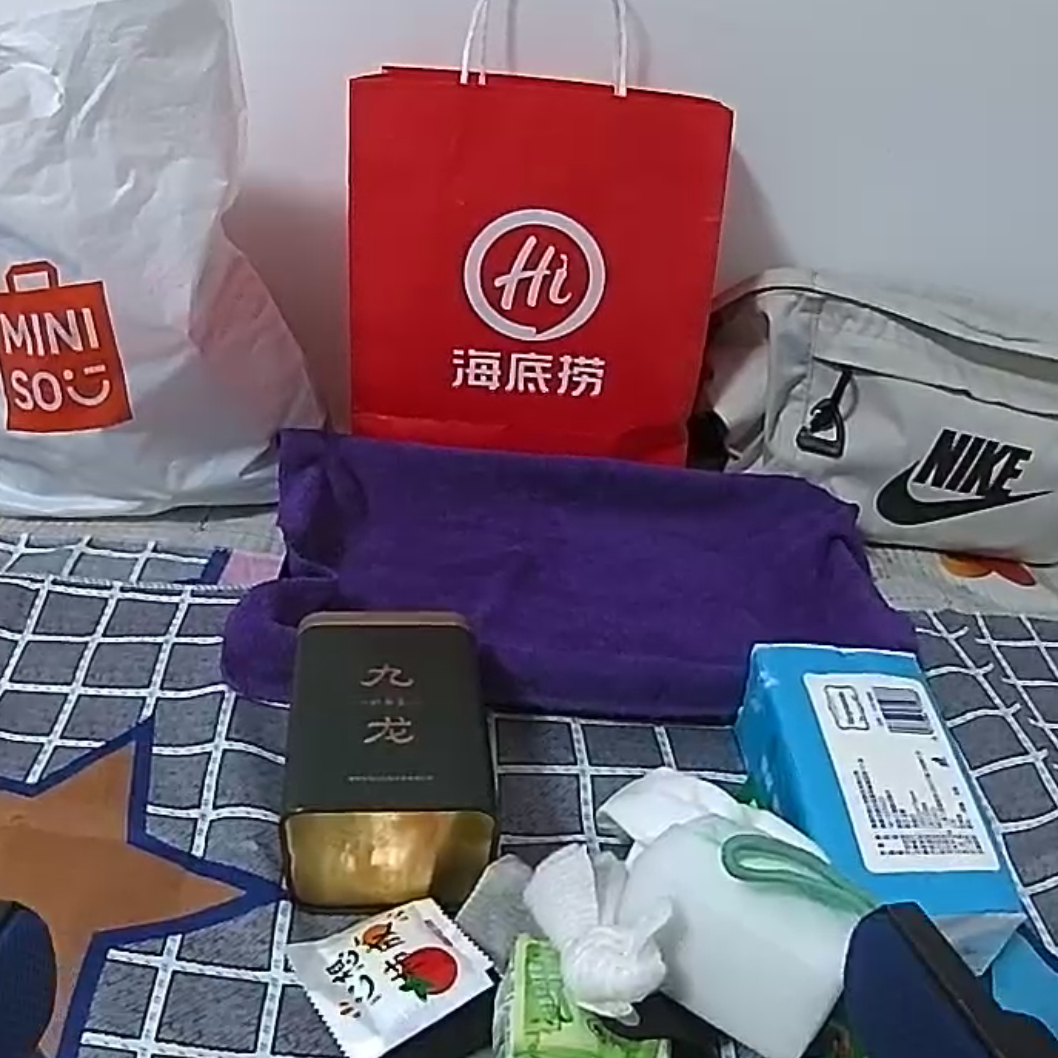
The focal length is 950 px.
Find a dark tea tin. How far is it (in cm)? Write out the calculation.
Position in the image: (390, 747)
Opposite edges: (285, 762), (493, 762)
Span in pixels = 493 - 285 = 208 px
True span ≈ 7.8 cm
Distance = focal length · true span / span in pixels = 950 · 7.8 / 208 = 35.6 cm
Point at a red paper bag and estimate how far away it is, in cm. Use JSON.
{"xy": [536, 261], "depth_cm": 53.6}
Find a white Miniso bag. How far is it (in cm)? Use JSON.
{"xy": [74, 296], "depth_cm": 45.9}
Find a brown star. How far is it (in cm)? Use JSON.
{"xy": [34, 864], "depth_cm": 36.7}
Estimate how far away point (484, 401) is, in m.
0.596
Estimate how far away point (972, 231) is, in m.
0.619
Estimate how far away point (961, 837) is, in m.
0.335
